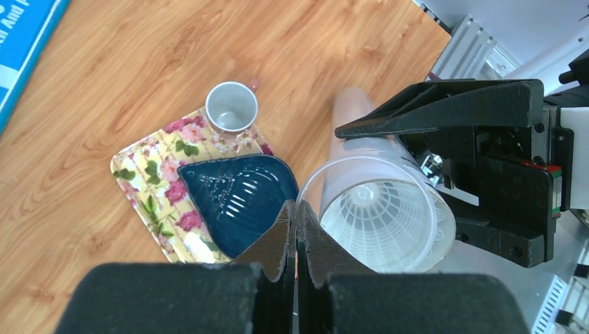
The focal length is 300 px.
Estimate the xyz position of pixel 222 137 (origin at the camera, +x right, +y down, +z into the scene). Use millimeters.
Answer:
(-123, -51, 477)

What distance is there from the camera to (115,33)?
17.96 inches

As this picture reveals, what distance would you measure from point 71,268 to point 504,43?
902 mm

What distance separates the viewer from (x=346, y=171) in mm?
151

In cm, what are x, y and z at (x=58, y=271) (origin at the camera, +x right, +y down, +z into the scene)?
(-33.0, 13.8, 40.6)

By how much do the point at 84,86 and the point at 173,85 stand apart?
124 mm

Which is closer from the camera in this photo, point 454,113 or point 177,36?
point 454,113

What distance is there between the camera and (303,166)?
0.510 metres

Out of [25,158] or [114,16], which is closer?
[25,158]

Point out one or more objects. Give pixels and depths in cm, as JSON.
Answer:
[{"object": "plate", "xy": [239, 195], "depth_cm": 44.8}, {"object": "table", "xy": [139, 56], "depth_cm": 46.2}]

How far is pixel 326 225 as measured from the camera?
5.93 inches

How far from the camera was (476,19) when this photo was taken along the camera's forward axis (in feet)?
2.106

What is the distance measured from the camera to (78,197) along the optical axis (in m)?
0.421

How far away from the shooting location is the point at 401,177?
145 millimetres

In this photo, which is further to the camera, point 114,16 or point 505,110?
point 114,16

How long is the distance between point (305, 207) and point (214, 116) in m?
0.352

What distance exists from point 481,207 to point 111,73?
0.507 metres

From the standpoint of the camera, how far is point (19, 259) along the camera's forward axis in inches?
15.60
